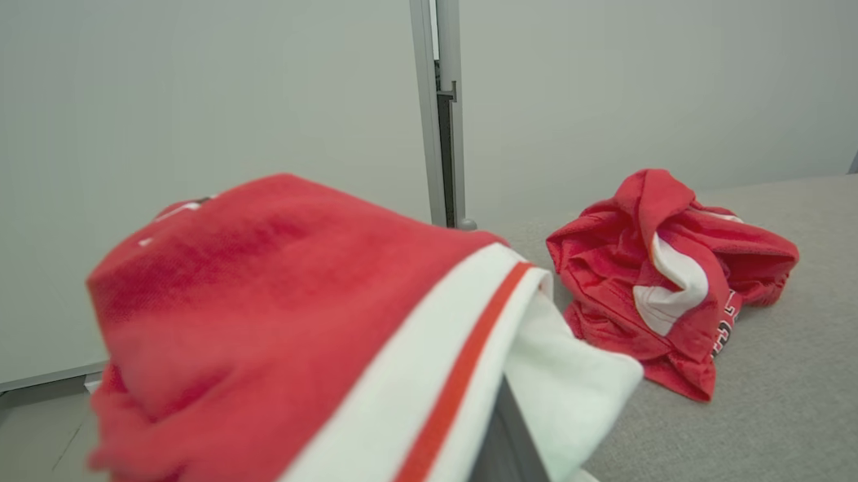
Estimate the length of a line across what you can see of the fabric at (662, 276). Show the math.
True size ~ 14.3 cm
Endpoints: (568, 223), (735, 318)
Size in the image = sqrt((735 - 568)**2 + (318 - 223)**2) = 192 px
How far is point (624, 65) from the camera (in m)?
0.725
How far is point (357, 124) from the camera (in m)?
0.674
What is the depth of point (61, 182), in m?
0.602
